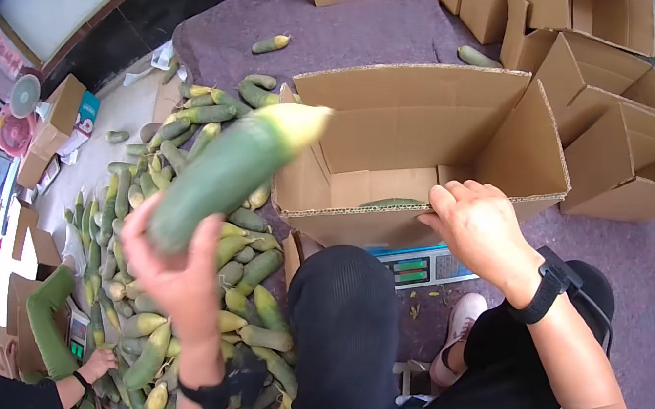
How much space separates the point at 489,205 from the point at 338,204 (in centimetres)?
43.4

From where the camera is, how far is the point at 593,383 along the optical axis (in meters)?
0.174

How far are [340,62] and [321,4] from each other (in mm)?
387

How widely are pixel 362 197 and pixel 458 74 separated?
1.165 ft

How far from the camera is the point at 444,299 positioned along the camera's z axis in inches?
26.00

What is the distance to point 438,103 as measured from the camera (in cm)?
42.2

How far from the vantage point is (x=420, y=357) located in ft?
2.049

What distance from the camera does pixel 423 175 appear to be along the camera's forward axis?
0.651 metres

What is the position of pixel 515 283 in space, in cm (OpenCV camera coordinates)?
(16.6, 7.0, 22.4)

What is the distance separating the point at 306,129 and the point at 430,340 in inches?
23.67

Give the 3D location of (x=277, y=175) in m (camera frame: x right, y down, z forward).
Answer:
(-0.057, -0.033, 0.335)

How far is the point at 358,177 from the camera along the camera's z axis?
661mm

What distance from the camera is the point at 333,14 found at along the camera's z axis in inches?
40.97

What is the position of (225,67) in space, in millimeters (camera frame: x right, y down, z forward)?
(-430, -534, 1063)

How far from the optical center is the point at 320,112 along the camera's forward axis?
0.277m

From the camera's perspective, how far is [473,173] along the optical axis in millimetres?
612
